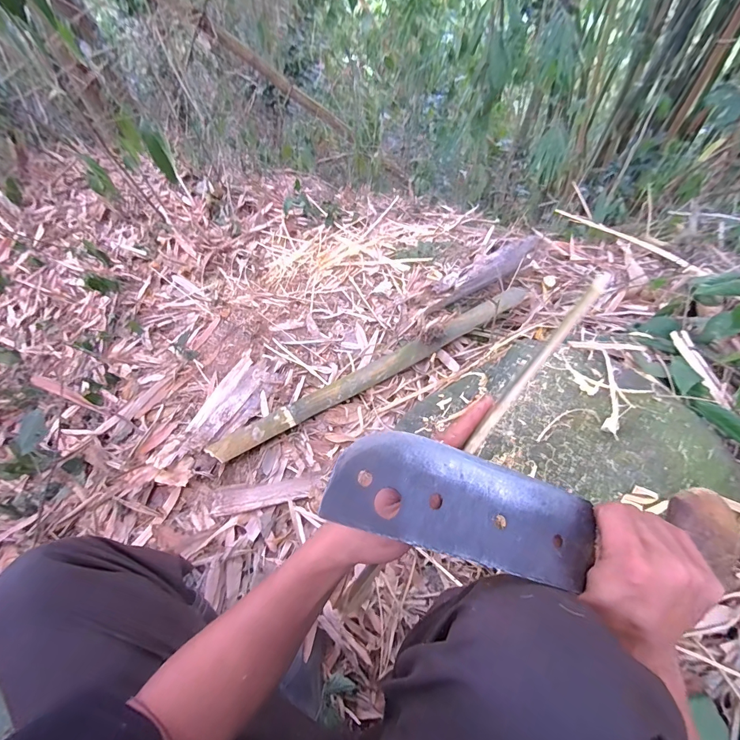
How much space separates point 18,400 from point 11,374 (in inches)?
7.07

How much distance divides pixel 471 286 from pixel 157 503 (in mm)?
1114

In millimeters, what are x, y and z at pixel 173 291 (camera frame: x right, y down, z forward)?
(-759, -299, 1409)

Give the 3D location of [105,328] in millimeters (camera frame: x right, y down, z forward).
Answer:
(-962, -148, 1313)

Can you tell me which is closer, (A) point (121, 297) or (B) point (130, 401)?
(B) point (130, 401)

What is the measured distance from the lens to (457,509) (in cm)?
24.7

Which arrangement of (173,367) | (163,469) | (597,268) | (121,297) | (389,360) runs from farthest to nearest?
(597,268), (121,297), (173,367), (389,360), (163,469)

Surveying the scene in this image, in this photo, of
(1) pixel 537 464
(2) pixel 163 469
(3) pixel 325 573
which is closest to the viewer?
(3) pixel 325 573

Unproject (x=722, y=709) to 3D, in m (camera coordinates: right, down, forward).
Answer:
(0.482, 0.465, 0.484)

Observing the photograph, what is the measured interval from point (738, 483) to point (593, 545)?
0.461m

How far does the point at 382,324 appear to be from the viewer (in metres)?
1.199

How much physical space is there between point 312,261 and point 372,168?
0.892m

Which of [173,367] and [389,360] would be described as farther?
[173,367]

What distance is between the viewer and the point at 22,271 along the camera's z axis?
1.433 meters

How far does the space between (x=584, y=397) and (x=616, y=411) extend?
49 mm

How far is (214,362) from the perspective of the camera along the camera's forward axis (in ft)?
3.903

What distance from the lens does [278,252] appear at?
1.535 meters

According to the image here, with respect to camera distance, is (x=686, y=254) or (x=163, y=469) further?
(x=686, y=254)

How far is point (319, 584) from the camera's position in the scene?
28.2cm

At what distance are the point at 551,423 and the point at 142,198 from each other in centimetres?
190.3

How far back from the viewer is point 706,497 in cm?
32.1

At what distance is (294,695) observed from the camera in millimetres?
513

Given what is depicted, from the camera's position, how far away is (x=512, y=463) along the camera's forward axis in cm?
57.6
